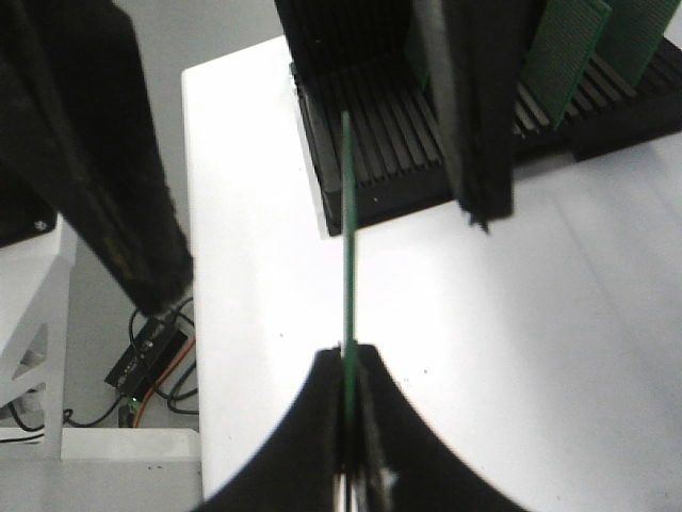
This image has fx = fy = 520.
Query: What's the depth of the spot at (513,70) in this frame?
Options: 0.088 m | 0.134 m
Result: 0.088 m
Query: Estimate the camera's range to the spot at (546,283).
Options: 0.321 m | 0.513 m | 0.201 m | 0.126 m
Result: 0.321 m
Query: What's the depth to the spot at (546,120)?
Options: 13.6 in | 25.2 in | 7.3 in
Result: 13.6 in
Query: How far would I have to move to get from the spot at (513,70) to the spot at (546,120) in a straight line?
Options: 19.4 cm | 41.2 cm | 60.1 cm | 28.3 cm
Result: 28.3 cm
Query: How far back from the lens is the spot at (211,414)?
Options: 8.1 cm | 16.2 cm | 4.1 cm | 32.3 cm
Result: 32.3 cm
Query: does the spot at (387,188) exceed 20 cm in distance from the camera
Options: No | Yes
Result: Yes
